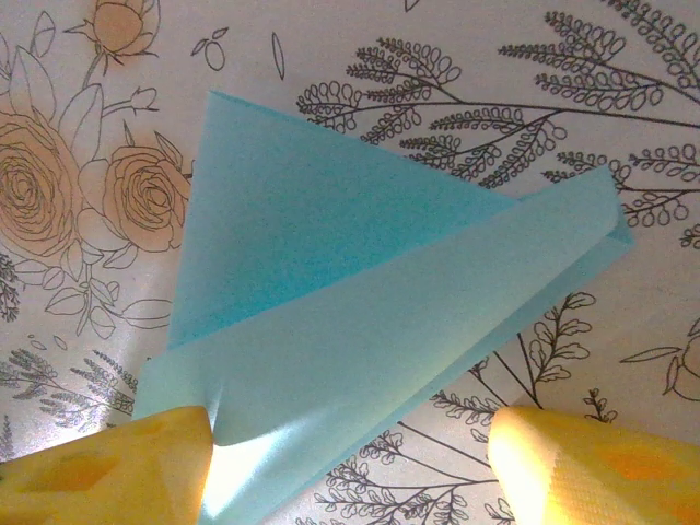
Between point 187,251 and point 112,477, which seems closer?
point 112,477

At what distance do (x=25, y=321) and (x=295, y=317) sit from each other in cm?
9.5

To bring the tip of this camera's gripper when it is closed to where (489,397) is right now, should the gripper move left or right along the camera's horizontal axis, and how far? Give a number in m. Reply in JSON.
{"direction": "right", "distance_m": 0.027}

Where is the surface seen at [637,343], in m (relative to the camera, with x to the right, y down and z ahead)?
(0.052, 0.015, 0.077)

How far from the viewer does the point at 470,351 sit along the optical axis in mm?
87

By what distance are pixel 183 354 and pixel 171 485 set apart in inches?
1.63

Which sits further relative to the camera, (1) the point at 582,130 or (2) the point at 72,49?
(2) the point at 72,49

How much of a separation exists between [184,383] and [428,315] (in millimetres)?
69

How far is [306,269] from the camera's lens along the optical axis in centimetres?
9.3

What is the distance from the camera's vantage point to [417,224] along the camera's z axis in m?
0.08

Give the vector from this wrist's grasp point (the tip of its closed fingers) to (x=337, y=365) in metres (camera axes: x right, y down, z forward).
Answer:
(-0.005, -0.013, 0.001)

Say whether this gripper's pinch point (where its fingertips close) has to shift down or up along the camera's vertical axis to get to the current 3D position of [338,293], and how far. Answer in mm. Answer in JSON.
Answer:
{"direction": "up", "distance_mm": 29}

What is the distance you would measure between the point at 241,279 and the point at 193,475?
0.137ft

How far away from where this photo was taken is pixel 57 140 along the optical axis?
4.20 inches

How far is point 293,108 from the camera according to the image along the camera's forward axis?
0.280ft

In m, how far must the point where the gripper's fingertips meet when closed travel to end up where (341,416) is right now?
0.006

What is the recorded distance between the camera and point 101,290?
0.382 ft

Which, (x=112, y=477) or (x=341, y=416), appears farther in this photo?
(x=341, y=416)

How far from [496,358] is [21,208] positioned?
13.0cm

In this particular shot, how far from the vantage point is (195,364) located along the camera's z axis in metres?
0.11

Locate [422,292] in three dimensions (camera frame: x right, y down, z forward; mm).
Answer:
(14, 6, 85)

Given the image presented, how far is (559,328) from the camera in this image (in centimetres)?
8.1

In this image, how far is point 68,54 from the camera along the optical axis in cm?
9.9

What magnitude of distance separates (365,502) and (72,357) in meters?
0.10

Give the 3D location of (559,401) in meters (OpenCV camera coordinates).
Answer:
(0.041, 0.028, 0.085)
